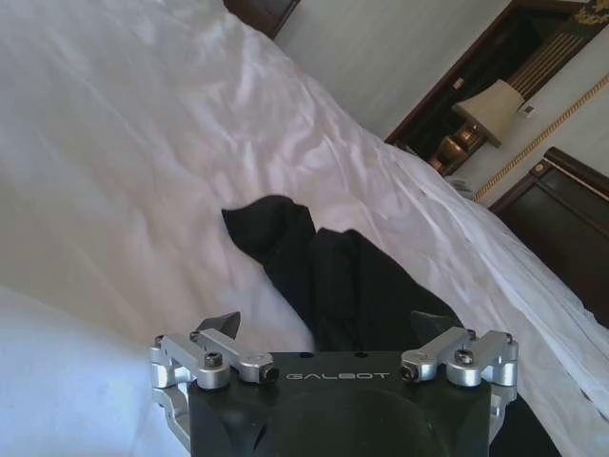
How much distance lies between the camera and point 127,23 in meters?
0.442

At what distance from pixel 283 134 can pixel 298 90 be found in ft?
1.328

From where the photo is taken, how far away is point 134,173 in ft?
0.881

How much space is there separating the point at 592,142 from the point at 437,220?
5.832ft

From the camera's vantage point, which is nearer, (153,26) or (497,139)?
(153,26)

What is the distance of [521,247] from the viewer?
1.832 meters

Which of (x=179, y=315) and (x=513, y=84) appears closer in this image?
(x=179, y=315)

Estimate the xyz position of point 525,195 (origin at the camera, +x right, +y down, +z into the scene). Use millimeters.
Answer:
(1343, -231, 2269)

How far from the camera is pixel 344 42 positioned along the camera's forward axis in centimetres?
335.4

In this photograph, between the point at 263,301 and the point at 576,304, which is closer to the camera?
the point at 263,301

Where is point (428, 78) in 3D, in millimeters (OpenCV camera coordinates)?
(1198, -1503, 3622)

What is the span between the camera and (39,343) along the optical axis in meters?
0.151

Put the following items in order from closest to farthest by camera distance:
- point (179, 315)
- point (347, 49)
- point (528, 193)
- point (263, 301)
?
point (179, 315), point (263, 301), point (528, 193), point (347, 49)

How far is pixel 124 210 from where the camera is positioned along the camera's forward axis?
23.7 centimetres

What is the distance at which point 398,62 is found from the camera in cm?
351.0

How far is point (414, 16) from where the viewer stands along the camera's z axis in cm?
330.0

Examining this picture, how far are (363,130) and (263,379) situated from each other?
5.275 feet

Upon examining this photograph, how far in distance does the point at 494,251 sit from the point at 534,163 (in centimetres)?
163.5

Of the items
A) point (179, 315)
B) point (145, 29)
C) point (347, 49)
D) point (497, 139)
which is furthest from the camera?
point (347, 49)

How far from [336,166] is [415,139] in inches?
134.17

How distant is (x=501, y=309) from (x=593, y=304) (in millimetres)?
1355

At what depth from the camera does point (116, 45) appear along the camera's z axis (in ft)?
1.183

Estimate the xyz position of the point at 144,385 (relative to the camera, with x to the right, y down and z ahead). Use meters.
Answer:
(-0.074, 0.069, 0.171)
